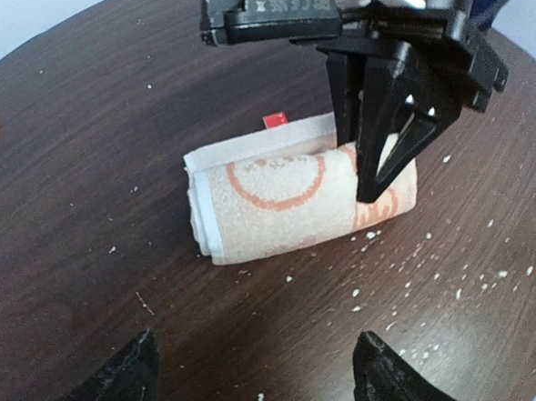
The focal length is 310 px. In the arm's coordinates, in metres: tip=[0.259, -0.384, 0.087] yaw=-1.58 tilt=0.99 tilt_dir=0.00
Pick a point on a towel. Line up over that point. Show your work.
Towel: pixel (272, 192)
Going straight down, the gripper lands at: (256, 357)
Error right in the picture ≈ 0.007 m
Error up in the picture ≈ 0.071 m
Picture right, in the arm's axes = (cos(yaw), sin(yaw)) = (cos(-1.58), sin(-1.58)) = (-0.009, -1.000)
Picture up, in the arm's axes = (-sin(yaw), cos(yaw)) = (1.000, -0.009)
Move = error right × picture right + error up × picture up = 0.007 × (-0.009, -1.000) + 0.071 × (1.000, -0.009) = (0.071, -0.008) m
Target = tip + move = (0.259, -0.384) + (0.071, -0.008) = (0.330, -0.392) m
Distance to move = √(0.071² + (-0.008)²) = 0.071 m
Lined up already (within 0.02 m)? 0.071 ≥ 0.02, so no
